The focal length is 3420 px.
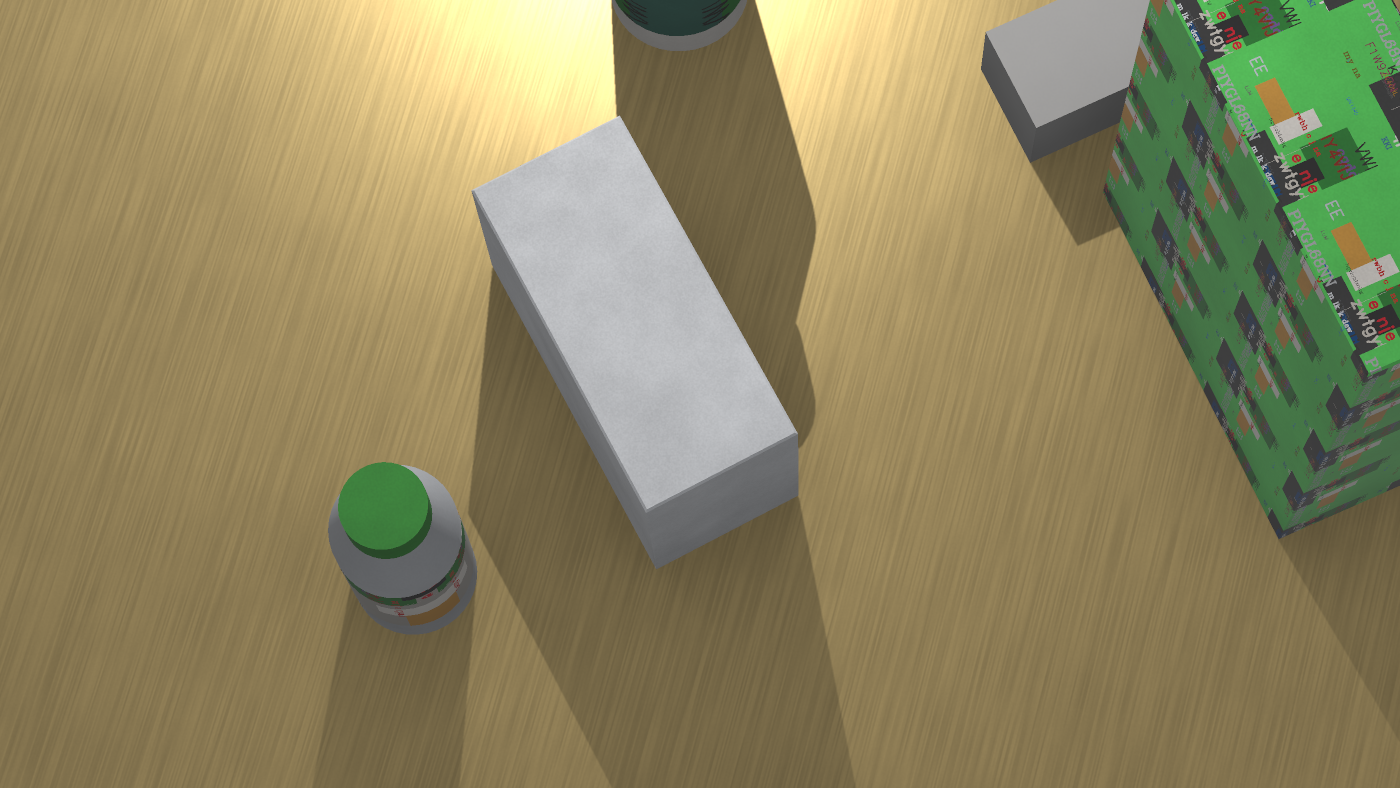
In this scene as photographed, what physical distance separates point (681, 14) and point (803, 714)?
0.846 feet

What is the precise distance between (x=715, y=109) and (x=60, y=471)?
27.5 centimetres

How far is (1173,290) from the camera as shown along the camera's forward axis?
1217mm

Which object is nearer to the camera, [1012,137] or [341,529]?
[341,529]

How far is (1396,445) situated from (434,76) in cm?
38.3

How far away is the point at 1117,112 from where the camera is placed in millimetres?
1255

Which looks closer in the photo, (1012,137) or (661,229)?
(661,229)

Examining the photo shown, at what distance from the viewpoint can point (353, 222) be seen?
1.265m

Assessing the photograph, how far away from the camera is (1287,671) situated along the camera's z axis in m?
1.207

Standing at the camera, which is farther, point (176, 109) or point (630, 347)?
point (176, 109)

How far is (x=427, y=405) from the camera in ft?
4.083

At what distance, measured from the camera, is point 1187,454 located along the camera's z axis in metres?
1.231

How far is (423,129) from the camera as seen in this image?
4.182 feet

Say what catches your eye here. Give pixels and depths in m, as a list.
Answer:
- bottle [403, 548]: 1.134 m

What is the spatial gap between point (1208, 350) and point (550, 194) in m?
0.238

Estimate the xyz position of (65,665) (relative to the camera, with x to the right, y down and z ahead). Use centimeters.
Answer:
(-22.6, 9.7, 122.1)

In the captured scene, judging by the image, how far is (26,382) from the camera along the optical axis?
4.106ft

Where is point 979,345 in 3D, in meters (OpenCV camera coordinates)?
(0.102, -0.018, 1.244)
